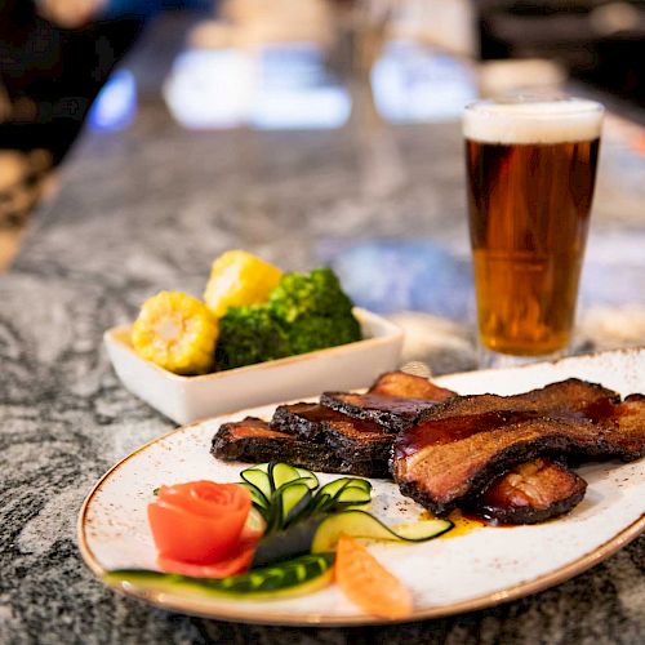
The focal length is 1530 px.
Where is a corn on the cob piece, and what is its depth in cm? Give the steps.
Position in the image: (176, 333)
Endpoints: (141, 308), (213, 360)
Span in the image = sqrt((213 - 141)^2 + (360 - 308)^2) = 89 px
Actual span ≈ 4.9 cm
Depth = focal length * actual span / span in the image = 1530 * 4.9 / 89 = 84.2 cm
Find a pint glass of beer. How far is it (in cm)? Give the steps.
Position in the image: (530, 217)
Endpoints: (523, 354), (535, 101)
Span in the image = sqrt((535 - 523)^2 + (354 - 101)^2) = 253 px
Actual span ≈ 14.2 cm
Depth = focal length * actual span / span in the image = 1530 * 14.2 / 253 = 85.9 cm
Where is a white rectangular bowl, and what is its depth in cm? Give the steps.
Position in the image: (257, 376)
Endpoints: (125, 386), (399, 357)
Span in the image = sqrt((399 - 125)^2 + (386 - 357)^2) = 276 px
Actual span ≈ 15.0 cm
Depth = focal length * actual span / span in the image = 1530 * 15.0 / 276 = 83.2 cm
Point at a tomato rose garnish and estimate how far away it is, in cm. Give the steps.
Position in the image: (199, 521)
Endpoints: (152, 532), (249, 508)
Span in the image = sqrt((249 - 152)^2 + (532 - 508)^2) = 100 px
Actual span ≈ 4.2 cm
Depth = focal length * actual span / span in the image = 1530 * 4.2 / 100 = 64.3 cm
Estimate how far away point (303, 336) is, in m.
0.860
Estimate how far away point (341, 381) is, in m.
0.848
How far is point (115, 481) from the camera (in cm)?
70.2
